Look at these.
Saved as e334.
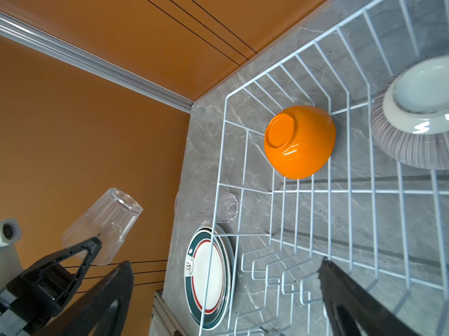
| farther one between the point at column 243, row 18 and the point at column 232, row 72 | The point at column 232, row 72 |
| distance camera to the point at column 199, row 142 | 682 mm |
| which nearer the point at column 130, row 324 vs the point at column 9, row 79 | The point at column 9, row 79 |
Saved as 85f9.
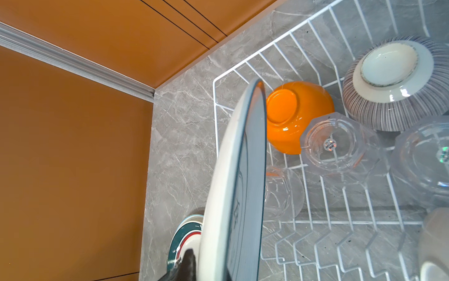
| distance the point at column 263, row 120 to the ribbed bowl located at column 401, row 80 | 198 mm |
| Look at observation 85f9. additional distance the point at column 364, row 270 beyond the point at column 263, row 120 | 162 mm |
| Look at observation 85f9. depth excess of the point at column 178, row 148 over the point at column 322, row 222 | 299 mm |
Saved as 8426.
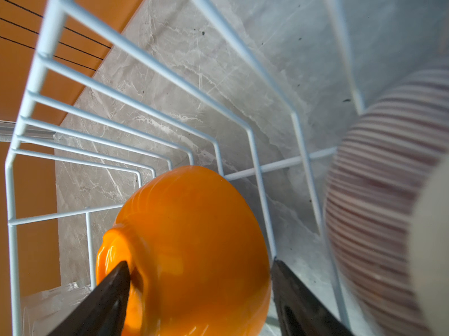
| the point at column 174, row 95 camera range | 188 mm |
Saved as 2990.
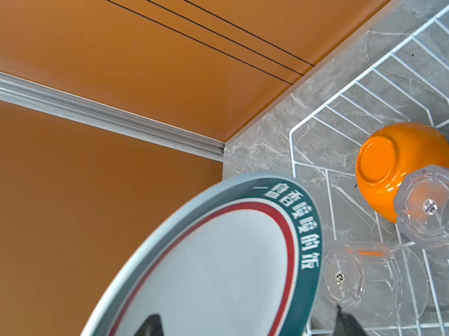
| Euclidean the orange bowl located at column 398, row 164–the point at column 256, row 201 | 229 mm |
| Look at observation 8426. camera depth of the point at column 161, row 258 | 83 mm |
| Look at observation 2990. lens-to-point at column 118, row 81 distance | 788 mm |
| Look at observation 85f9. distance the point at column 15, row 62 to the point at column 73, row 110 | 184 mm |
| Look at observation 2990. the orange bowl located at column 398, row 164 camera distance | 355 mm |
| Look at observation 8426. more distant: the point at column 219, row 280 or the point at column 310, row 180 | The point at column 310, row 180 |
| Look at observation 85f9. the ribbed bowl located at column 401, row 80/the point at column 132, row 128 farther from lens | The point at column 132, row 128 |
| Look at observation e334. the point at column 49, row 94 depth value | 587 mm |
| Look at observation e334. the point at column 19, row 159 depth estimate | 542 mm |
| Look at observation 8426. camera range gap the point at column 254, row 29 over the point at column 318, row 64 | 23 mm |
